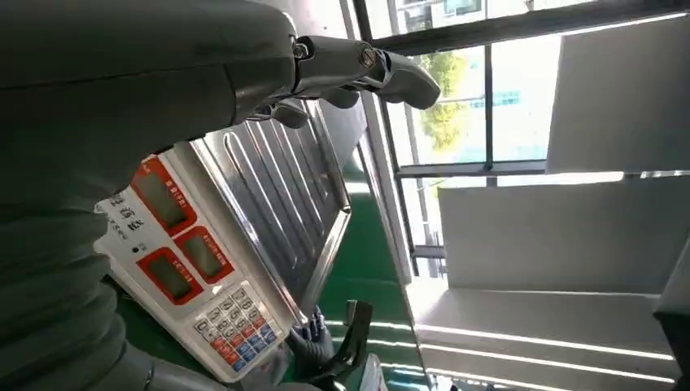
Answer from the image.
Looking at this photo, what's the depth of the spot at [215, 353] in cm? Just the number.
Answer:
42.5
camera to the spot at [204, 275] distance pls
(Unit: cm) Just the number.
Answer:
38.4
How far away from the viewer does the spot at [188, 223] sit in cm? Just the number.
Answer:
35.5
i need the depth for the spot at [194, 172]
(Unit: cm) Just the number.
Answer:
34.8
